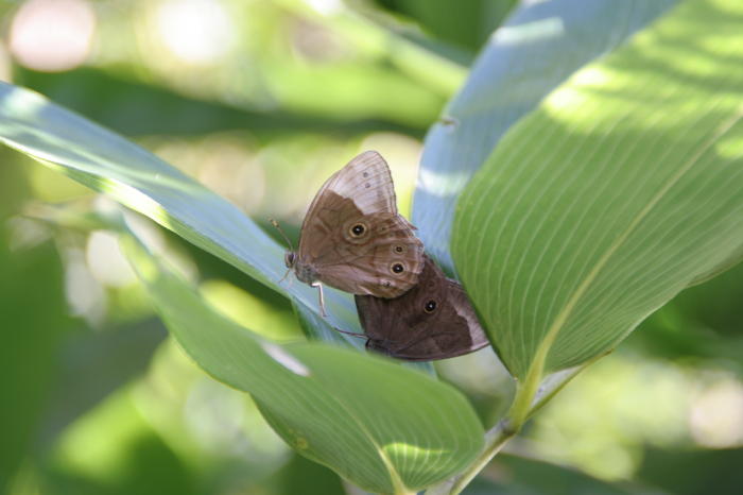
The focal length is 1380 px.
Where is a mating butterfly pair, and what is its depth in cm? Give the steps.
Location: (383, 268)
Opposite edges: (322, 187), (449, 357)
Apparent size = sqrt((449 - 322)^2 + (357 - 187)^2) = 212 px
Physical size: about 4.8 cm
Distance = focal length * physical size / apparent size = 1380 * 4.8 / 212 = 31.2 cm
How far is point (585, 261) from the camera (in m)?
0.265
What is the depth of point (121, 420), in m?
0.399
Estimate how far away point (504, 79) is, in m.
0.378
